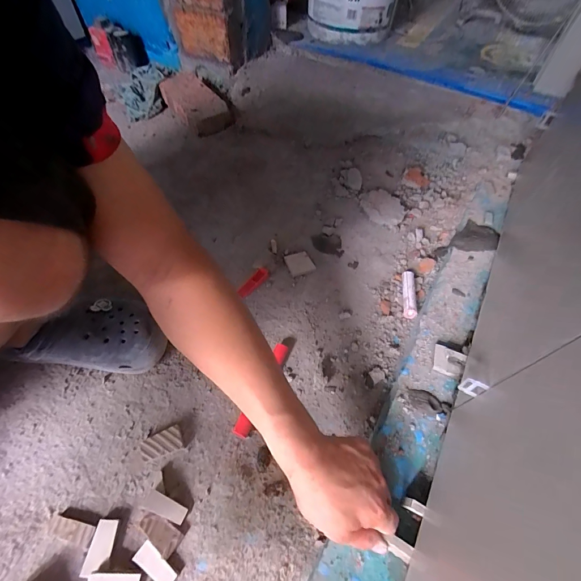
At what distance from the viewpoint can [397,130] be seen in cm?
81.9

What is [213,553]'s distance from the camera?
1.158 feet

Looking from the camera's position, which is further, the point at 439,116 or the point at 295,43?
the point at 295,43

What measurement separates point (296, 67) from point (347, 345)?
0.93 metres

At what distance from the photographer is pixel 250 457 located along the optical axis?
0.41 meters

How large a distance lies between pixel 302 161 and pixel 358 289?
0.38 m

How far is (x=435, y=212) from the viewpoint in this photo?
0.68m

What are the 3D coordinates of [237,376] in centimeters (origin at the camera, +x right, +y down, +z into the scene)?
(-5.1, 8.3, 30.4)

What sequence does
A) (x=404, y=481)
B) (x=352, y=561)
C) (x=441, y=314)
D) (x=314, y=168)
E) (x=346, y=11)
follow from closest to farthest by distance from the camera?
(x=352, y=561)
(x=404, y=481)
(x=441, y=314)
(x=314, y=168)
(x=346, y=11)

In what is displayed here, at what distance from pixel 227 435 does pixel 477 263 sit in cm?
50.2

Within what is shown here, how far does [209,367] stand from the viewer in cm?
31.3

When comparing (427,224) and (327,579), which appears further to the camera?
(427,224)

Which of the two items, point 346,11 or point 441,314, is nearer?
point 441,314

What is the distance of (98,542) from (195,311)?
292mm

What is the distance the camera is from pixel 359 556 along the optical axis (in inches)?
13.02

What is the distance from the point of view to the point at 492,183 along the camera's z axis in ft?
2.29

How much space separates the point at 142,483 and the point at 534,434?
485mm

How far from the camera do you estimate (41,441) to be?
1.344 feet

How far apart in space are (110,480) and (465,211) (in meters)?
0.76

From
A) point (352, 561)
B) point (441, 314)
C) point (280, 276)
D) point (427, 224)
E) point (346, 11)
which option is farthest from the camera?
point (346, 11)

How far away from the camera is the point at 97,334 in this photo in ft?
1.45

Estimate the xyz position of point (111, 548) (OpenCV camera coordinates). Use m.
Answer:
(-0.198, 0.286, 0.350)

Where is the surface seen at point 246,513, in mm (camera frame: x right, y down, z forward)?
(-53, 264, 374)
